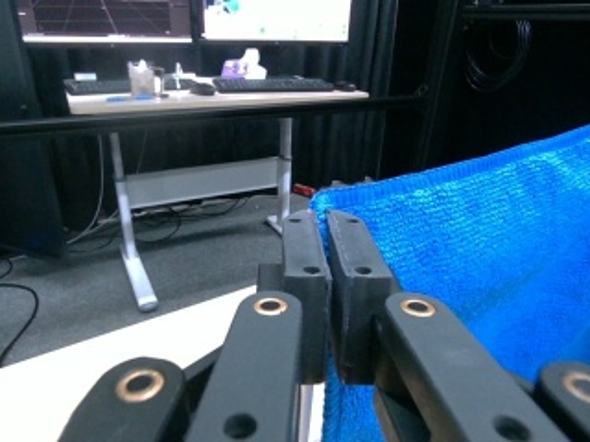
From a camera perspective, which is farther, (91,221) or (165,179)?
(91,221)

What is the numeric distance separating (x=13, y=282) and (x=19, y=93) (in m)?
0.767

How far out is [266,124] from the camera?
219.8 centimetres

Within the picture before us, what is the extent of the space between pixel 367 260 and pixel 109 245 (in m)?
1.931

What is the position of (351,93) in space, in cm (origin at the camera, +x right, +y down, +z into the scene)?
(20.3, -46.8, 147.0)

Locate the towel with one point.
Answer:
[515,240]

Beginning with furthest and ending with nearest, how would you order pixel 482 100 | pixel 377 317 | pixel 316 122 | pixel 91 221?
pixel 316 122 > pixel 91 221 > pixel 482 100 > pixel 377 317

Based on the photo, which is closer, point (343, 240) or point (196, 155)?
point (343, 240)

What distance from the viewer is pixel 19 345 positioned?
1.246m

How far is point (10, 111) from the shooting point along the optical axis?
1.237 m

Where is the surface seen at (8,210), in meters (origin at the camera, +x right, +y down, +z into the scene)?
(-1.062, -0.037, 1.433)

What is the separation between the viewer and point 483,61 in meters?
1.385

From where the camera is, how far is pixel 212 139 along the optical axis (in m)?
2.063

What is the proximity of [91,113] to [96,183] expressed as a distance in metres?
0.880

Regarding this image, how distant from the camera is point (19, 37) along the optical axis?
3.693ft

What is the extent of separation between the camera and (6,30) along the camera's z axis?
1.119 metres

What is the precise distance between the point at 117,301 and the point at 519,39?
5.375 feet

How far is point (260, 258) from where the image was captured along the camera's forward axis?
1794 millimetres
